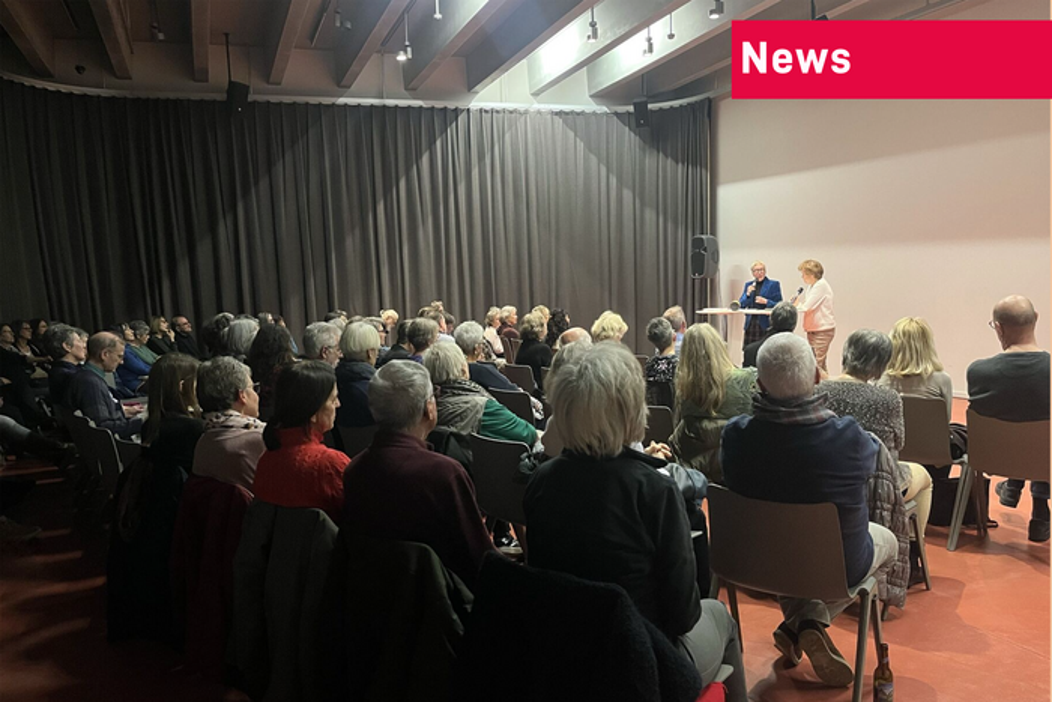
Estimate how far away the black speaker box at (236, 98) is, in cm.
950.8
